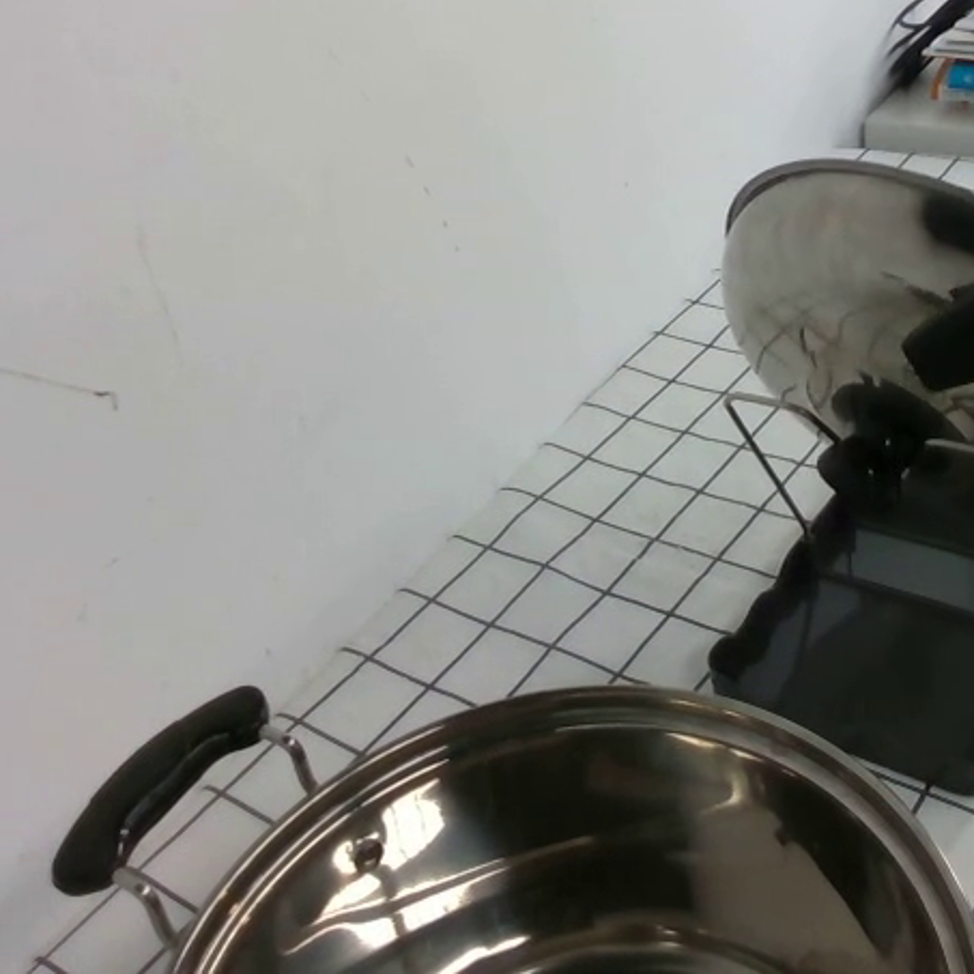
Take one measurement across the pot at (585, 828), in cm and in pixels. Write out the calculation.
Real size: about 24.7 cm
Opposite edges: (72, 831), (921, 831)
Size in the image = 921 - 72 = 849 px
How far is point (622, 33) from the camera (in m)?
0.718
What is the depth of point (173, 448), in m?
0.523
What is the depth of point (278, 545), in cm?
59.0
